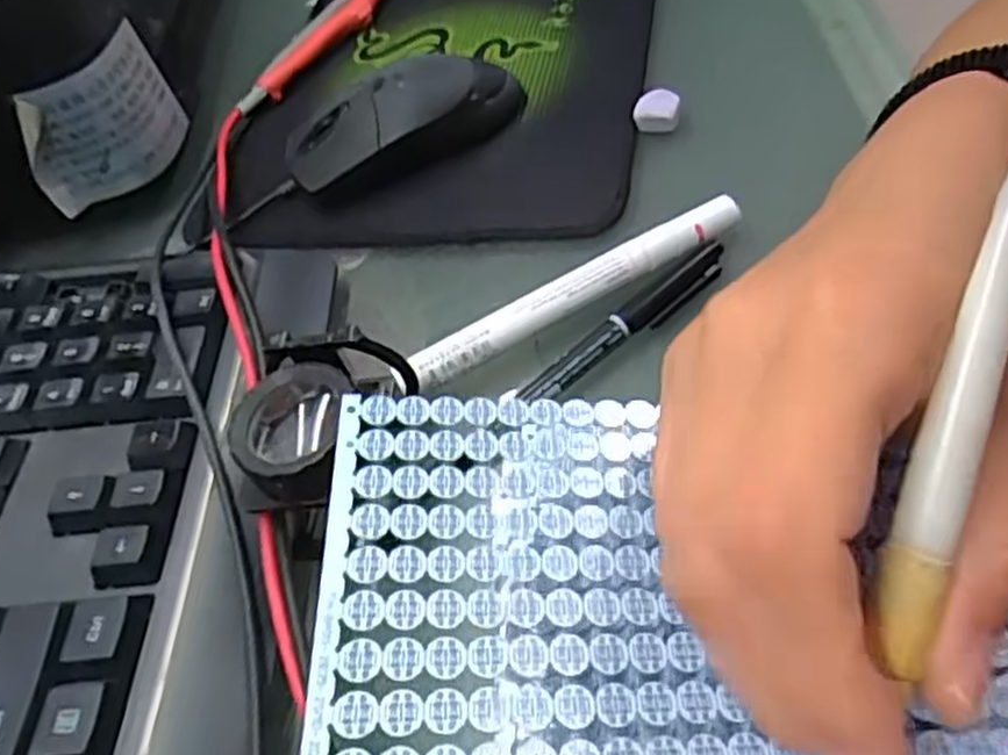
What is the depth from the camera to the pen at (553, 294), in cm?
31.5
